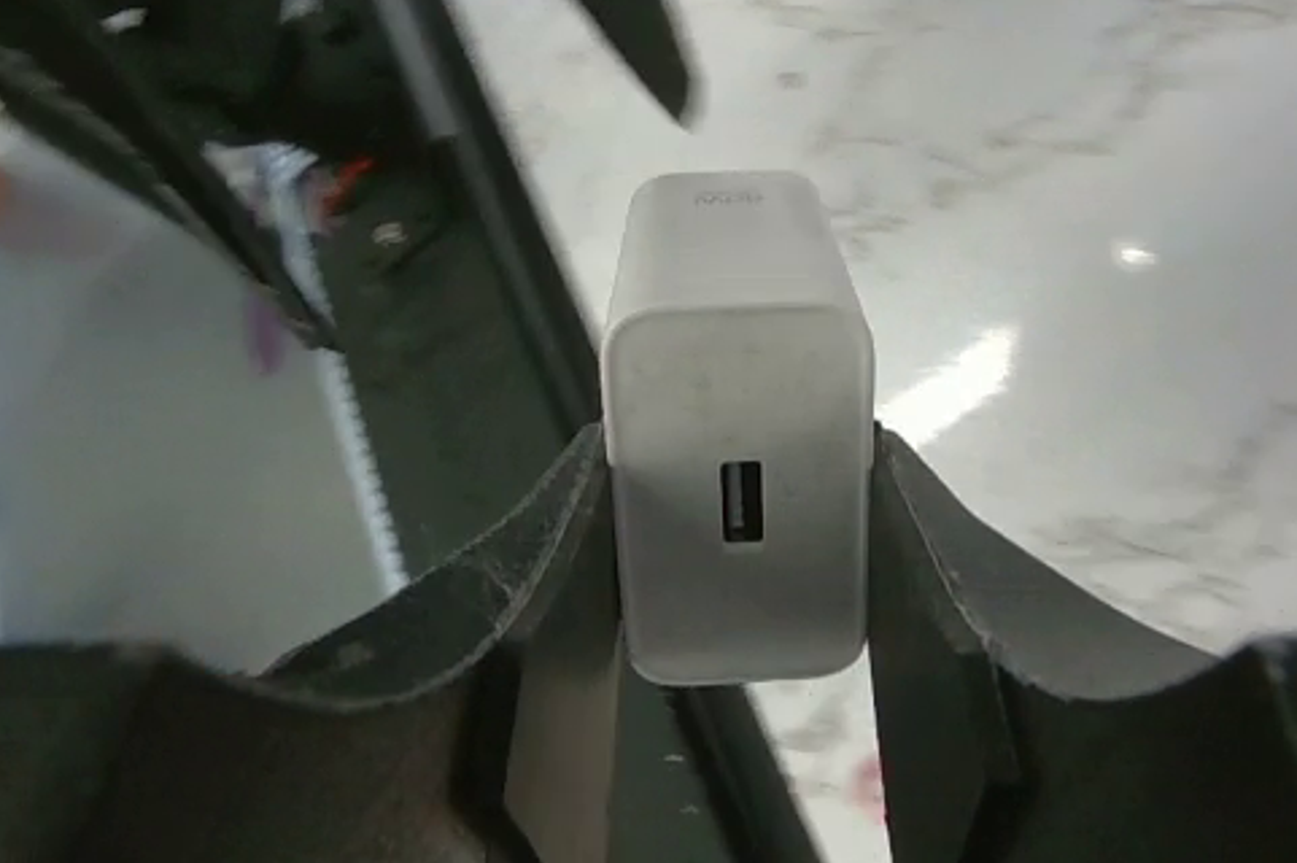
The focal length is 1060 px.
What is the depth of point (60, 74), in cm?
14.8
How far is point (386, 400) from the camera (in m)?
0.54
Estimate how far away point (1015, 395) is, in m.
0.38
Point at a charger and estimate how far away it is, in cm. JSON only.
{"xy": [740, 346], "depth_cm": 12.2}
